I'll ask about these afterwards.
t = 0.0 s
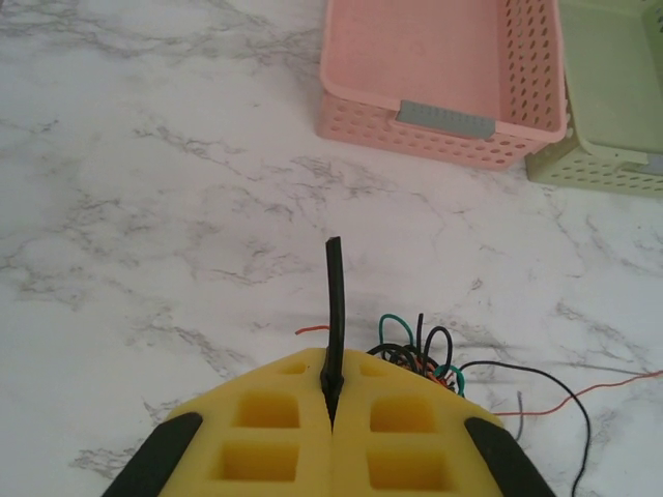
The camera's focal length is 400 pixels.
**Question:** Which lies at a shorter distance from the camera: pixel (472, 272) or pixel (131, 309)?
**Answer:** Pixel (131, 309).

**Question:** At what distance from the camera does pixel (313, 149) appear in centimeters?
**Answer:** 38 centimetres.

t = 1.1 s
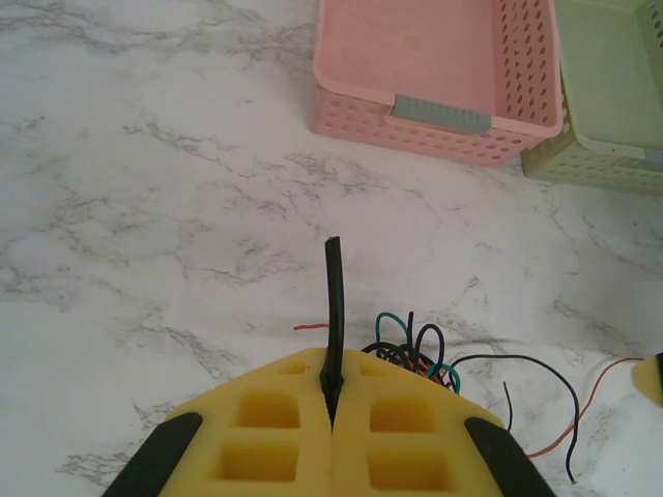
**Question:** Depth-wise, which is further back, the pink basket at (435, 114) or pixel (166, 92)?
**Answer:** Pixel (166, 92).

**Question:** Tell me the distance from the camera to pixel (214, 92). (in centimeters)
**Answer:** 37 centimetres.

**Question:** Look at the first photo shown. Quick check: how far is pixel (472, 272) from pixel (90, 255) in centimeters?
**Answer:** 32 centimetres.

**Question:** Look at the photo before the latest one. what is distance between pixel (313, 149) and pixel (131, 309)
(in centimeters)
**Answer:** 21 centimetres.

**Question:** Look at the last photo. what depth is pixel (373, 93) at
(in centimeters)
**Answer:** 30 centimetres.

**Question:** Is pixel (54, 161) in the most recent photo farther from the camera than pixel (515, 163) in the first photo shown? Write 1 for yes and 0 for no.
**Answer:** 0

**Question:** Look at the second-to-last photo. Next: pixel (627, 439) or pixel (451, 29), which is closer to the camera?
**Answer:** Pixel (627, 439).

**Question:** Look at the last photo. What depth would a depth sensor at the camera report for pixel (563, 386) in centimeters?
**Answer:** 35 centimetres.

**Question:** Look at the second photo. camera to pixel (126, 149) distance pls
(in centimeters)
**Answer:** 34 centimetres.

